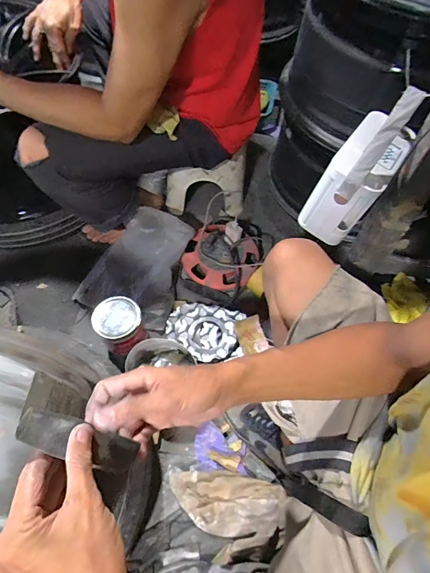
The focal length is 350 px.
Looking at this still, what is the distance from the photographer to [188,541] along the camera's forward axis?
0.679 metres

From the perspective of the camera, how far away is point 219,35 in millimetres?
591

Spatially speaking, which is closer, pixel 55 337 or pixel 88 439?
pixel 88 439

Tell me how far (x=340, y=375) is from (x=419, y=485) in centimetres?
13.4

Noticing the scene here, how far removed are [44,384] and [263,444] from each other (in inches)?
19.94

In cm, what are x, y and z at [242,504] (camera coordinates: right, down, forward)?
(5.6, 43.1, 69.9)

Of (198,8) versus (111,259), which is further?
(111,259)

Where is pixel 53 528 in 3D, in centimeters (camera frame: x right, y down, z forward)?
(-11.6, 17.4, 25.7)

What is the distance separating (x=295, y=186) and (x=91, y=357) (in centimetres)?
72.6

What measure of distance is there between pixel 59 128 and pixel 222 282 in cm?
47.7

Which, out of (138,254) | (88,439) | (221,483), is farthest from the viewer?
(138,254)

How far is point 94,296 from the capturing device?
2.993 ft

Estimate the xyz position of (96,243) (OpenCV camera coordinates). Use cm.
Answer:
(-34.4, -12.5, 103.5)

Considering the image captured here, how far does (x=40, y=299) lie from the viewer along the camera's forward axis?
932 millimetres

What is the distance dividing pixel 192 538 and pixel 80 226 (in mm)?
790

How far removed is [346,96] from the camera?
2.493 ft

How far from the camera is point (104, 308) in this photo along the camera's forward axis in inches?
30.79

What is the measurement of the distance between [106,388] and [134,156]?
0.523m

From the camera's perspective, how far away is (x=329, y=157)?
87.1cm

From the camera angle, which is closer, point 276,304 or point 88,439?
point 88,439

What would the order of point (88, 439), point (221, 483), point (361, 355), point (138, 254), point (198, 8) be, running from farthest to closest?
point (138, 254)
point (221, 483)
point (198, 8)
point (361, 355)
point (88, 439)

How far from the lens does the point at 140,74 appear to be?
559 mm

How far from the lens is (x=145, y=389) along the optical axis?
36.7 centimetres
